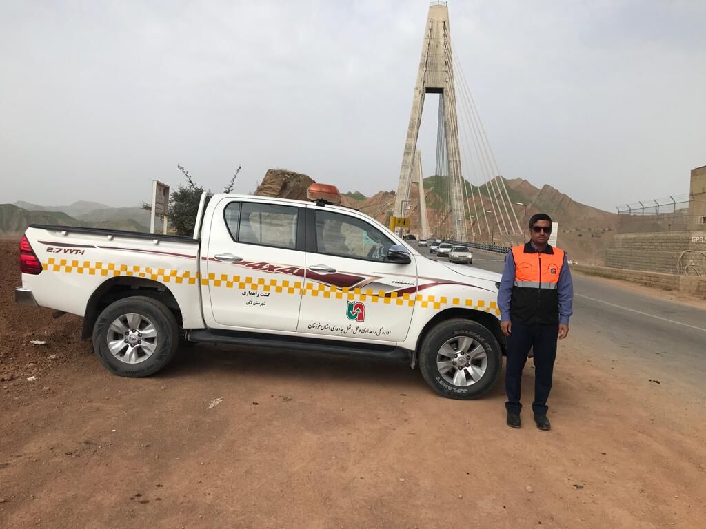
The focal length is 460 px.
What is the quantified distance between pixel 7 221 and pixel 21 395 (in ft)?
86.2

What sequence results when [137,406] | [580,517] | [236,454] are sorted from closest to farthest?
[580,517] → [236,454] → [137,406]

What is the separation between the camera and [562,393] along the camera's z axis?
16.6 feet

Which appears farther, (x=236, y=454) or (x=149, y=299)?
(x=149, y=299)

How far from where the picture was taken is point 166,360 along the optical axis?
15.4ft

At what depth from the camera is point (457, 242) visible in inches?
2212

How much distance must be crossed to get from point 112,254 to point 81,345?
165 cm

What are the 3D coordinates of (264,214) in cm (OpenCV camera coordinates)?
(-92, -52, 484)

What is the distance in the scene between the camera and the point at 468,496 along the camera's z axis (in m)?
2.88

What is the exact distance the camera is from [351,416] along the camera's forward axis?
4055 millimetres

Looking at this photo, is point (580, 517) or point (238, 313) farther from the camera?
point (238, 313)

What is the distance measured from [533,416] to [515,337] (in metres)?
0.84

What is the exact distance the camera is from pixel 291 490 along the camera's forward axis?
2.84 metres

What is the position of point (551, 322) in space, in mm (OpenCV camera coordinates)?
(1713, 502, 3998)

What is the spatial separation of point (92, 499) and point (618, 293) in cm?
1851

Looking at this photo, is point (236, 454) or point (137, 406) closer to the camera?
point (236, 454)

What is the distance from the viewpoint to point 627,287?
19844mm

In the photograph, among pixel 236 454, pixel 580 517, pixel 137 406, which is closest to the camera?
pixel 580 517

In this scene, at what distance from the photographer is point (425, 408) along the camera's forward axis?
4.34 meters

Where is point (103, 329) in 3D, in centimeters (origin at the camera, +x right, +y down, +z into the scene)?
(-248, 65, 461)

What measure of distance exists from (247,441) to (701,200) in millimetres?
30049

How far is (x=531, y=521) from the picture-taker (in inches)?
105

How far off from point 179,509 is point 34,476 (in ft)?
3.32
